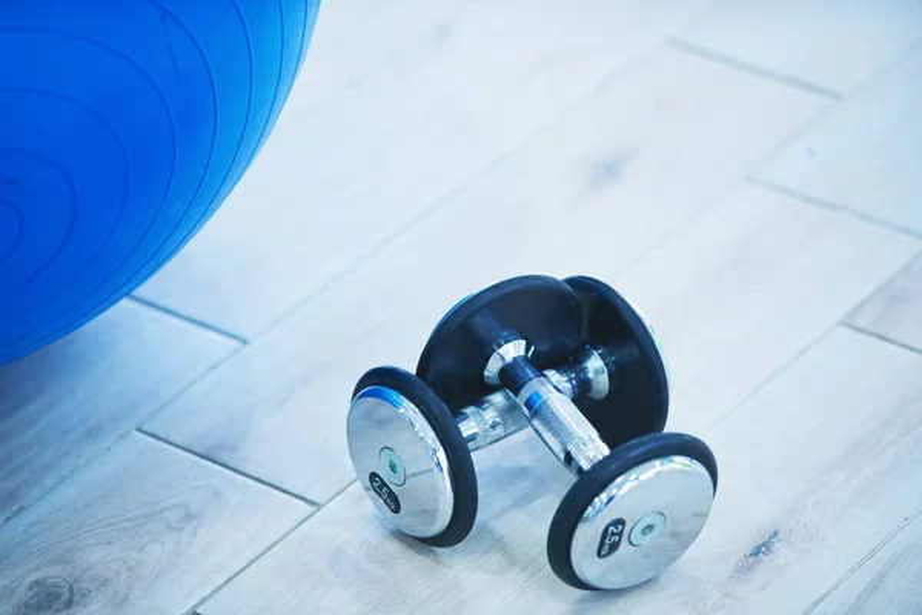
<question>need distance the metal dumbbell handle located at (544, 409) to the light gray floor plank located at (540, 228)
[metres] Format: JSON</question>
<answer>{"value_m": 0.37}</answer>
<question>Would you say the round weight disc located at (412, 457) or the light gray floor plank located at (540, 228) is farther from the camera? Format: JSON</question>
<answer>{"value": "light gray floor plank"}</answer>
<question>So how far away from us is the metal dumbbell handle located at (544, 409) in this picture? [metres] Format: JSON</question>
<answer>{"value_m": 1.43}</answer>
